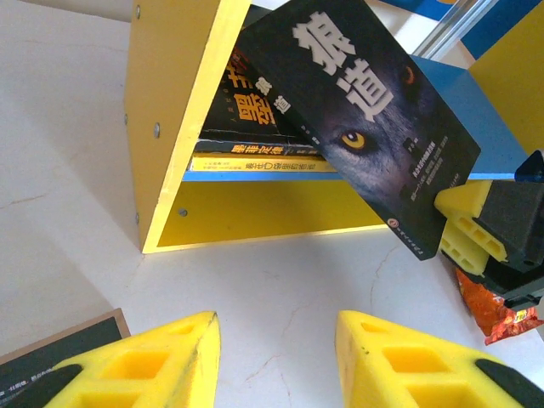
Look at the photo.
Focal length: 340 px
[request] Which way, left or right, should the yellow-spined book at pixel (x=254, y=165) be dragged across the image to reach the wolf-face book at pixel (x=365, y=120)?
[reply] right
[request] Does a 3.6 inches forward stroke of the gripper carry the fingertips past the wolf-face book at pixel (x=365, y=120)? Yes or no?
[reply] No.
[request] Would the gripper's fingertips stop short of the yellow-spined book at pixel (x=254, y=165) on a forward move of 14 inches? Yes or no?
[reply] No.
